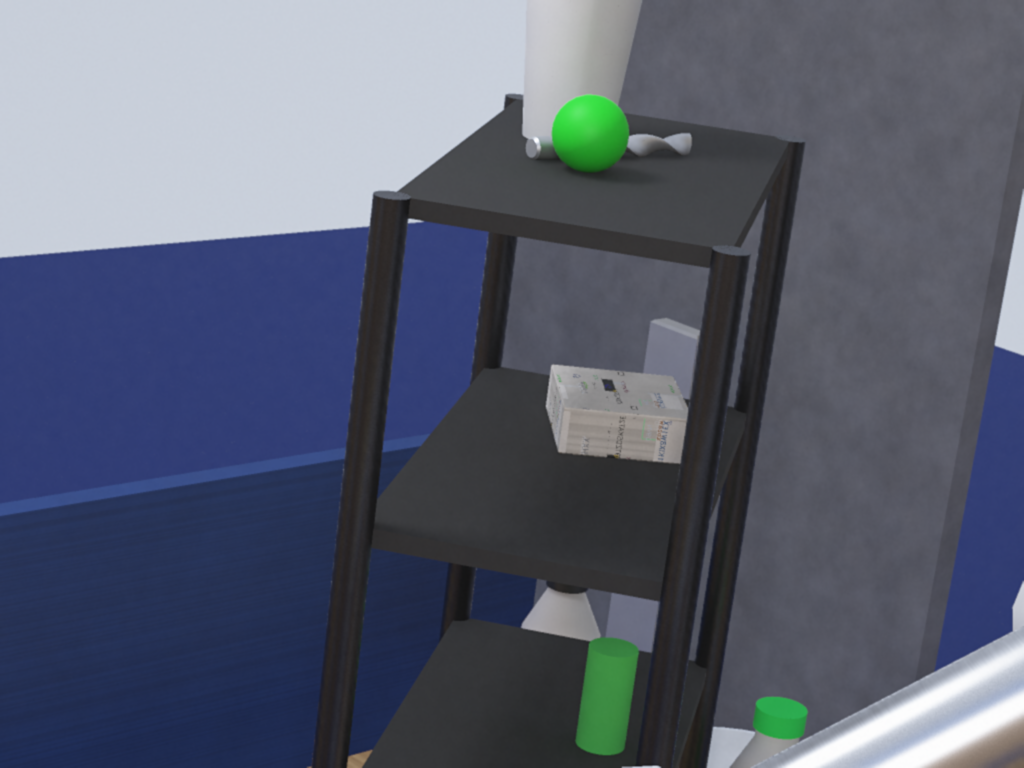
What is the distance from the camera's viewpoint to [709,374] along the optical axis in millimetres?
1130

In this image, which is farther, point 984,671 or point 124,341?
point 124,341

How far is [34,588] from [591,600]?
2.223 m

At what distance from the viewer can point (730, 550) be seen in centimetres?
148.4

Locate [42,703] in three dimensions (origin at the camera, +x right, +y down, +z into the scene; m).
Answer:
(-0.320, 0.218, 1.664)

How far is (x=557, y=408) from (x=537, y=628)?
1.216 feet

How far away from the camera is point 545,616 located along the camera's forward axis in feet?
5.576

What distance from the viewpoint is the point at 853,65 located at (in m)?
3.308

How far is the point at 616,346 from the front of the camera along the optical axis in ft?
12.136

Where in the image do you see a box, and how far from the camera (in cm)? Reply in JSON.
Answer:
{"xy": [616, 414], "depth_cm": 133.7}

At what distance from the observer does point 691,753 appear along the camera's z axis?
1.523 m

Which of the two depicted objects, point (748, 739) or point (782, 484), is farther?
point (782, 484)

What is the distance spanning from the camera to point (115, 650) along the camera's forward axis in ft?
5.559

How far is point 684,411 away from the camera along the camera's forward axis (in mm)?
1355

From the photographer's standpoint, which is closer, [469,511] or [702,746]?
[469,511]

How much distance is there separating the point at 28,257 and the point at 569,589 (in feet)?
15.869

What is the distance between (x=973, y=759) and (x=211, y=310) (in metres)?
5.196

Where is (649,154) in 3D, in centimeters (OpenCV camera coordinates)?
(7.5, -12.4, 132.1)
